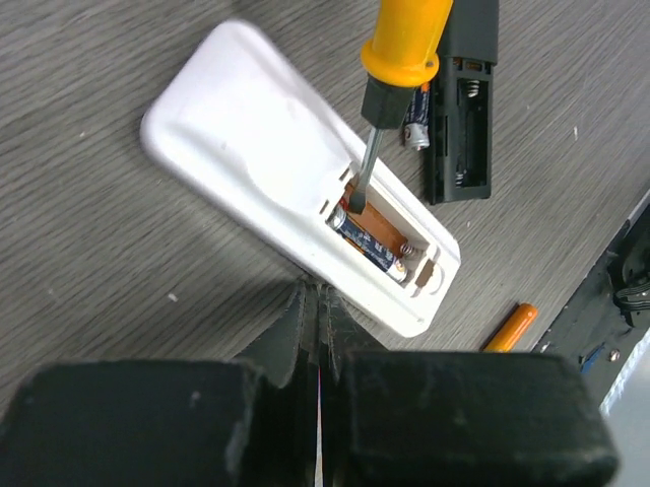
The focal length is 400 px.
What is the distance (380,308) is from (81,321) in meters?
0.102

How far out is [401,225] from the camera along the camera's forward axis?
16.1 centimetres

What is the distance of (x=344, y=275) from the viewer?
0.146m

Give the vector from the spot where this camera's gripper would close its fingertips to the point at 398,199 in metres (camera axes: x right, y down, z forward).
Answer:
(0.031, -0.036, 0.005)

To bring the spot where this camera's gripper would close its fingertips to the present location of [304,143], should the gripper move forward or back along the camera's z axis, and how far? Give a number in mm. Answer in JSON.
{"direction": "back", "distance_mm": 20}

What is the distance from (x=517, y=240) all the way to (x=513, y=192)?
28mm

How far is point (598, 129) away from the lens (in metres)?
0.262

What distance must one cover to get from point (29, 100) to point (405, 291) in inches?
5.28

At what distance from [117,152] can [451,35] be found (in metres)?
0.135

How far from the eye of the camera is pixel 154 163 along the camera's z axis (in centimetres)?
12.0

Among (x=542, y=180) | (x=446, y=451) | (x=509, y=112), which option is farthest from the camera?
(x=542, y=180)

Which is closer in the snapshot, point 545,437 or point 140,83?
point 545,437

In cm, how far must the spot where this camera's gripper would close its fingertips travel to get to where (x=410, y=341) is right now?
6.5

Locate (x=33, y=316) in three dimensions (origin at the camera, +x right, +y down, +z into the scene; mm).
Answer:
(-80, 19, 108)

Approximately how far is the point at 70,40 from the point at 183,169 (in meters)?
0.043

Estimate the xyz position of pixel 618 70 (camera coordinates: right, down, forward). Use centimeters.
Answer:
(19.7, -11.8, 26.6)

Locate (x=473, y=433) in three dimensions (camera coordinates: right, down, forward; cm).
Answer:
(1.1, 1.4, 3.0)

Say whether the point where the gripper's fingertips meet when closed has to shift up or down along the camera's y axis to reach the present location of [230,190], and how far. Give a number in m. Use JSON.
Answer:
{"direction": "up", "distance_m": 0.035}

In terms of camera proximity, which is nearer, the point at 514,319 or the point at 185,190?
the point at 185,190

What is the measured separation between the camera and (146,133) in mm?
111

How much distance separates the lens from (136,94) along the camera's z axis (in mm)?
115

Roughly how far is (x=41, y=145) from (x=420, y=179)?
14.0cm

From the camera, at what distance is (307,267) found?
0.464 ft

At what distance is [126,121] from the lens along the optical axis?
0.114m

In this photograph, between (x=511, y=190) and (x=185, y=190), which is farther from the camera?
(x=511, y=190)

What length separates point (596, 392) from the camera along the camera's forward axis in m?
0.299

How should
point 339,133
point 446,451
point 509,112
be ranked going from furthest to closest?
point 509,112, point 339,133, point 446,451
